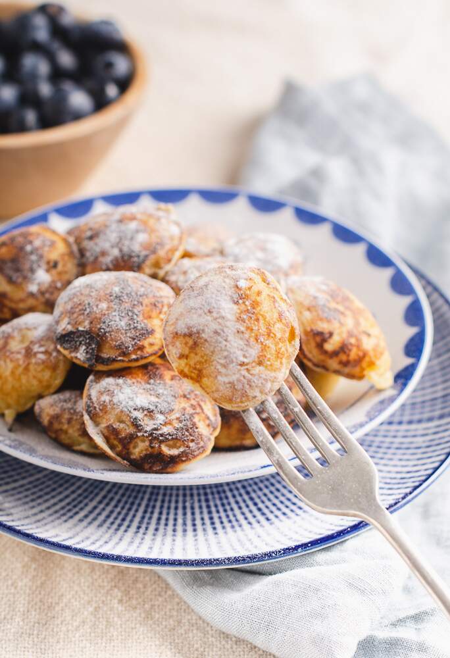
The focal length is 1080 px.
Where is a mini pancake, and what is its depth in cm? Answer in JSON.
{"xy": [232, 335], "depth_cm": 32.2}
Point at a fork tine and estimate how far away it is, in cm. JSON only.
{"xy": [323, 410], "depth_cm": 33.6}
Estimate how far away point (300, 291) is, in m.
0.39
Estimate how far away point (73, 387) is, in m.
0.38
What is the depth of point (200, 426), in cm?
35.2
